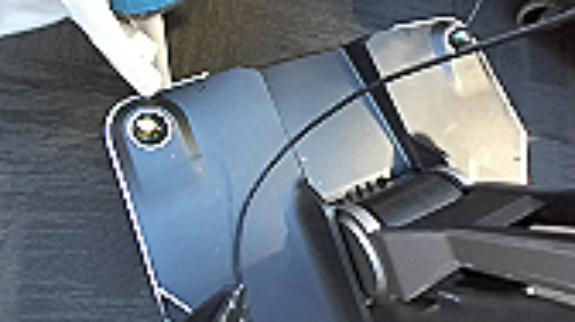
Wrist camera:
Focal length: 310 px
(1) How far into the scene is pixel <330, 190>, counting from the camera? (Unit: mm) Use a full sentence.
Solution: The distance between the lens and pixel <330, 190> is 456 mm.
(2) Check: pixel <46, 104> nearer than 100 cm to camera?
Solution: yes
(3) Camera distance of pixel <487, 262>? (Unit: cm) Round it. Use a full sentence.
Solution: From the viewpoint of this photo, pixel <487, 262> is 23 cm away.
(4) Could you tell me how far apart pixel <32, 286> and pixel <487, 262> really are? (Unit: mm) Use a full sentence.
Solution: Going straight from pixel <32, 286> to pixel <487, 262> covers 706 mm.
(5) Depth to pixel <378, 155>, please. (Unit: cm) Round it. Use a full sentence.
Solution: In camera coordinates, pixel <378, 155> has a depth of 49 cm.
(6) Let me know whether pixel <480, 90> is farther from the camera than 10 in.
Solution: yes
